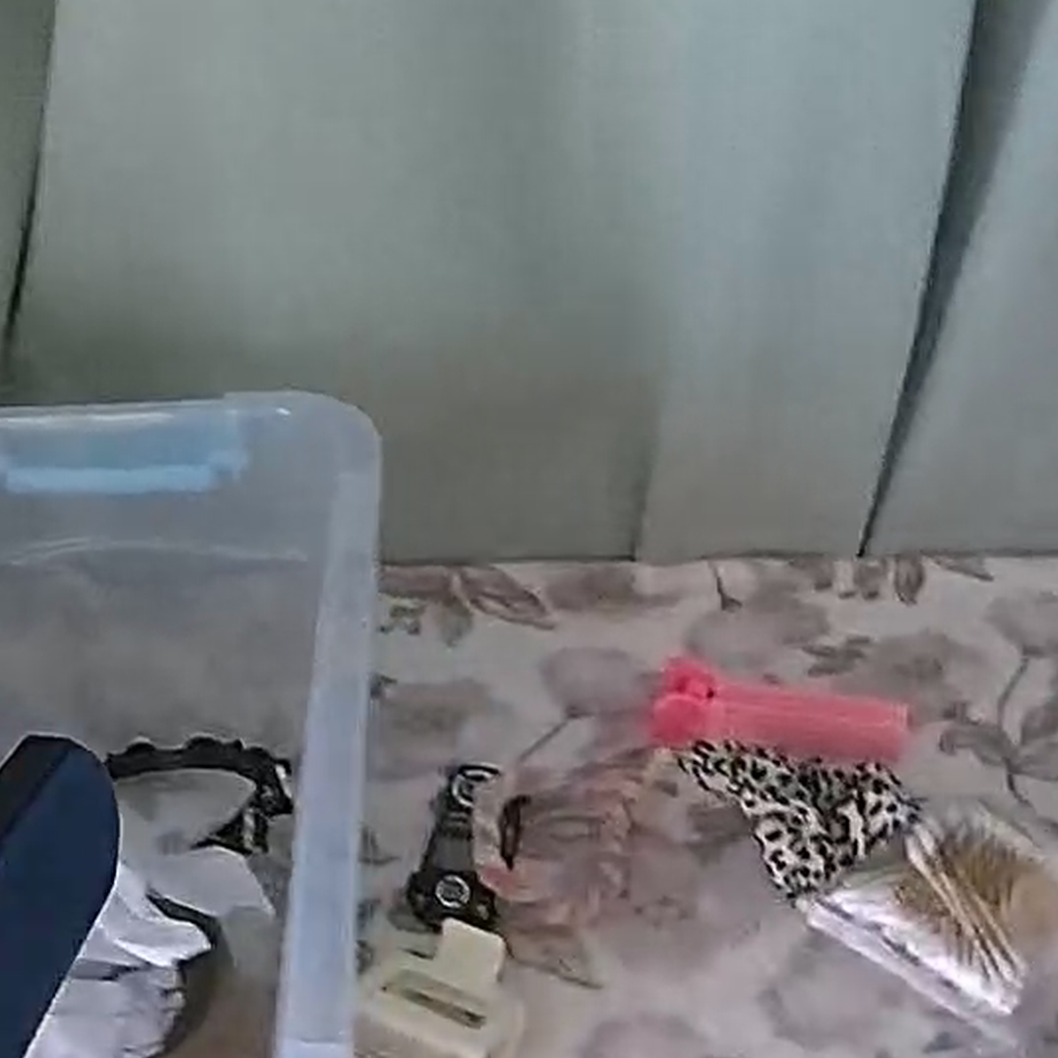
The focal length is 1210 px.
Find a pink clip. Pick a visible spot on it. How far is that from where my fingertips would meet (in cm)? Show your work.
Where the fingertips would meet: pixel (619, 707), depth ≈ 13.1 cm
Pink clip: pixel (694, 698), depth ≈ 50.1 cm
Forward = object depth − fingertip depth = 50.1 − 13.1 = 37.0 cm
Right of the fingertips ≈ 3.1 cm
Down from the fingertips ≈ 9.5 cm
Total distance = √(forward² + right² + down²) = √(37.0² + 3.1² + 9.5²) = 38.3 cm
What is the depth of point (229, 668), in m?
0.500
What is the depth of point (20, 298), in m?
0.469
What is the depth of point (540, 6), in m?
0.423
